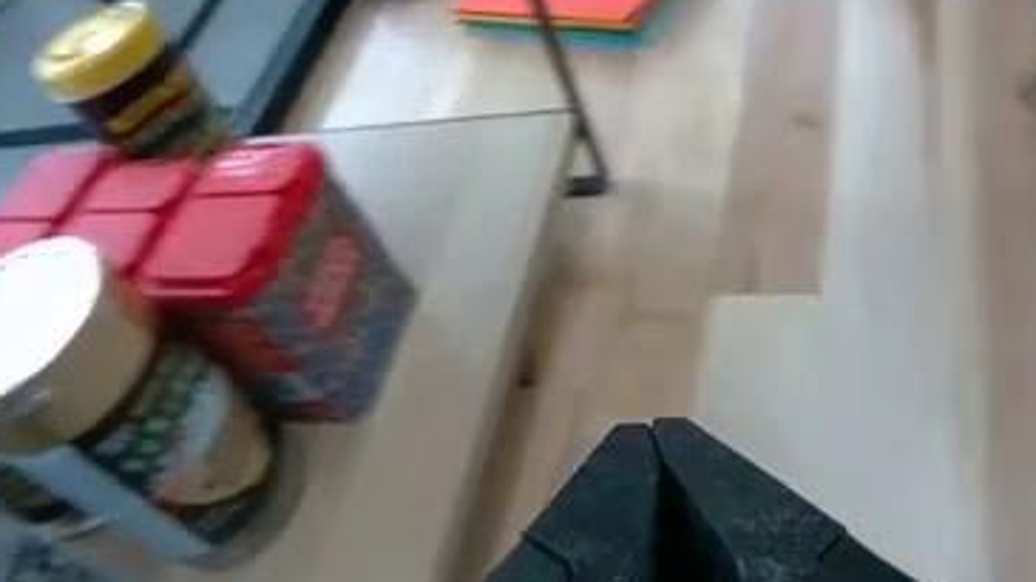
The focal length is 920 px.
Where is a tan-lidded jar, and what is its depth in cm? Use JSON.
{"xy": [49, 373], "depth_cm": 23.3}
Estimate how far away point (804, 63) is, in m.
0.440
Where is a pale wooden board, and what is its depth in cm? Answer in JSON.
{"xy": [452, 183], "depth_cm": 39.7}
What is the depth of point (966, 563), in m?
0.282
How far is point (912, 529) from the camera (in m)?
0.293
